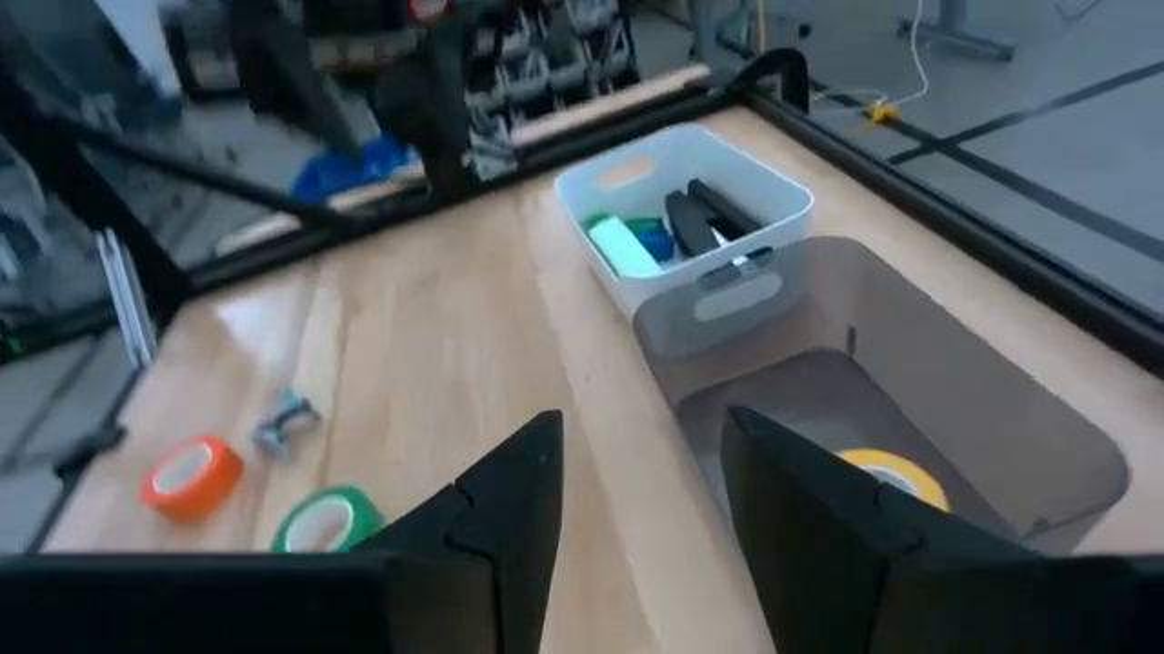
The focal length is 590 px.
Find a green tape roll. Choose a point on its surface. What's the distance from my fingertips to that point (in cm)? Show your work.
Where the fingertips would meet: pixel (639, 428), depth ≈ 10.9 cm
Green tape roll: pixel (333, 518), depth ≈ 37.1 cm
Forward = object depth - fingertip depth = 37.1 - 10.9 = 26.2 cm
Right of the fingertips ≈ -17.0 cm
Down from the fingertips ≈ 10.3 cm
Total distance = sqrt(forward^2 + right^2 + down^2) = sqrt(26.2^2 + (-17.0)^2 + 10.3^2) = 32.9 cm
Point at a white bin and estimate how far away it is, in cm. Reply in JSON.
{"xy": [677, 155], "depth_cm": 52.7}
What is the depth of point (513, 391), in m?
0.44
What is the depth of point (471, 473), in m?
0.08
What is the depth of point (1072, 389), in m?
0.32
